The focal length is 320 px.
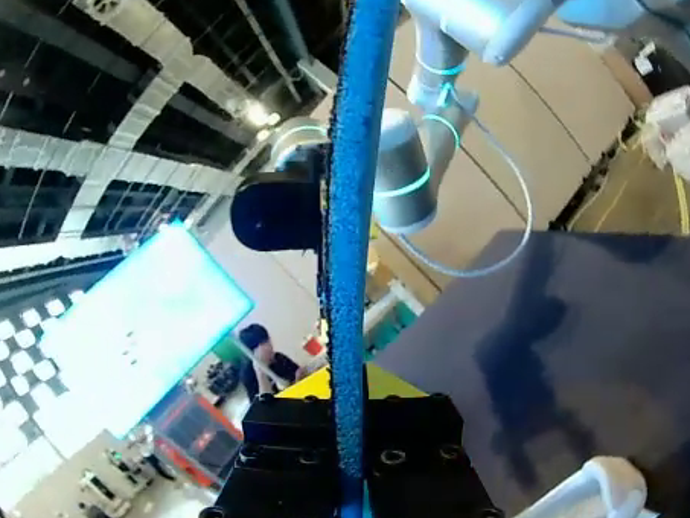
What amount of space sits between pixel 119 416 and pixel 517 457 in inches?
61.46

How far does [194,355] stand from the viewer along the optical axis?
138.3 cm

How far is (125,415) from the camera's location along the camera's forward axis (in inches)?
43.72

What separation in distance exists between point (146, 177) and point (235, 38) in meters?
3.18

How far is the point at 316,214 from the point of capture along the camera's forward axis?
0.27 m

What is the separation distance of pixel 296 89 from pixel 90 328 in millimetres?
7404

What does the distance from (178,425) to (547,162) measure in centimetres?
387.4

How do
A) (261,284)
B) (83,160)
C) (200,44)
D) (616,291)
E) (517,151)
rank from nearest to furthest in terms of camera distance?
(616,291), (517,151), (261,284), (83,160), (200,44)

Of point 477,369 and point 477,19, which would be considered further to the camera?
point 477,369

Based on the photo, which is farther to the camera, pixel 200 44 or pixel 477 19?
pixel 200 44

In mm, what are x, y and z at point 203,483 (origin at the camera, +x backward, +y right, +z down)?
(-2284, -1343, 2143)

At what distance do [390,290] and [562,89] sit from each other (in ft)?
6.82

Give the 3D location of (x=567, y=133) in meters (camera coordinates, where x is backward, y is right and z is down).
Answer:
(-1.918, 1.722, -0.950)

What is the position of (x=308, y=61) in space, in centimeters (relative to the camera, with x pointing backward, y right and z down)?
(-630.9, -86.3, -446.2)

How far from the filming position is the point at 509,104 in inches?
75.66

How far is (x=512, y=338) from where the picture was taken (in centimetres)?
54.2

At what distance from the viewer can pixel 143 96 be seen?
3.83 m

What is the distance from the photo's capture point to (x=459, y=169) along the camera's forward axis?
206.5 cm

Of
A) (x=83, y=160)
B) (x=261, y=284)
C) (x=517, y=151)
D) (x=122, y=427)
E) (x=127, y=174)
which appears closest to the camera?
(x=122, y=427)

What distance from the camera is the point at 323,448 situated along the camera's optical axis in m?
0.07

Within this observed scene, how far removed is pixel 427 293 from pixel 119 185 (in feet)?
20.05

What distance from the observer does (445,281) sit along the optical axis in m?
2.25
